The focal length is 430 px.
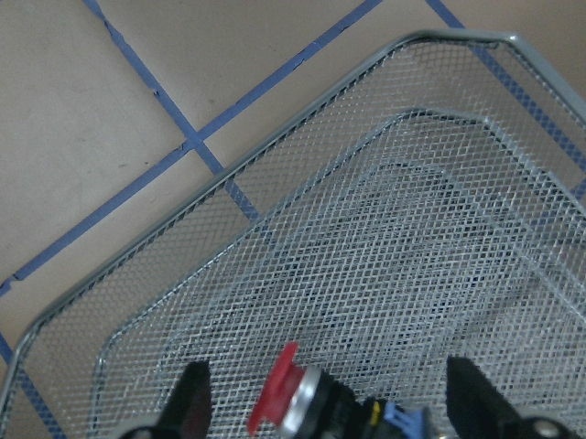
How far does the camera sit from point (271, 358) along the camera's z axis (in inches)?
12.68

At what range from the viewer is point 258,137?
0.362m

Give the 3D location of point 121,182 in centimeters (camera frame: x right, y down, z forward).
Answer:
(-15.0, -3.2, 36.8)

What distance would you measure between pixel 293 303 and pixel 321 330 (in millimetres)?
30

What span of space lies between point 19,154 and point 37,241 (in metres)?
0.082

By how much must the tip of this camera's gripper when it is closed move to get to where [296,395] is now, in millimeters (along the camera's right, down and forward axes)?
(-11, 43, 84)

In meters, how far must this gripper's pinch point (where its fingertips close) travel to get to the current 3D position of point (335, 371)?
0.163

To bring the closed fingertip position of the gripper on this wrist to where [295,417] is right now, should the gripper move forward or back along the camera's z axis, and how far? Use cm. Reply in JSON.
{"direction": "forward", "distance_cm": 8.0}

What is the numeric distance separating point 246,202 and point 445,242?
161 mm

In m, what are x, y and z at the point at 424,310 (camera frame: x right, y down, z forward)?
(0.096, 0.068, 0.316)

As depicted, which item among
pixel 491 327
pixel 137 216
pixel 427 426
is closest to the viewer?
pixel 427 426

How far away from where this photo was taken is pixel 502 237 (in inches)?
12.53

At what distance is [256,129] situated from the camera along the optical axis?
1.194ft

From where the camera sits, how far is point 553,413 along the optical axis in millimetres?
293

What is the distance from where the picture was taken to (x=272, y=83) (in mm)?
368

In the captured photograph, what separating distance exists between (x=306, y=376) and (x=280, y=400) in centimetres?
2.0

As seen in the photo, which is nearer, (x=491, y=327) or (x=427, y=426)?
(x=427, y=426)

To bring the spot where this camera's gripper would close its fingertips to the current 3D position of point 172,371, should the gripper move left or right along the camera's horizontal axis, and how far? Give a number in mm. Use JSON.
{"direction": "left", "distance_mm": 108}

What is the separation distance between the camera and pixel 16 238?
0.370 m

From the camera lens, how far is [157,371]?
339 mm

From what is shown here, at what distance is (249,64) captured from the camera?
0.371 metres

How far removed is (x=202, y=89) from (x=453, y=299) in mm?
269

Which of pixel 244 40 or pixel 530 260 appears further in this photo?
pixel 244 40

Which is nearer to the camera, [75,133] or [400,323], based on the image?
[400,323]

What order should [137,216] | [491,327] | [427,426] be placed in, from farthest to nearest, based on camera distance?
[137,216] → [491,327] → [427,426]

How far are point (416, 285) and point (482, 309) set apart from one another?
0.050 meters

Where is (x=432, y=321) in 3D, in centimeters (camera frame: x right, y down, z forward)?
(10.1, 7.5, 31.3)
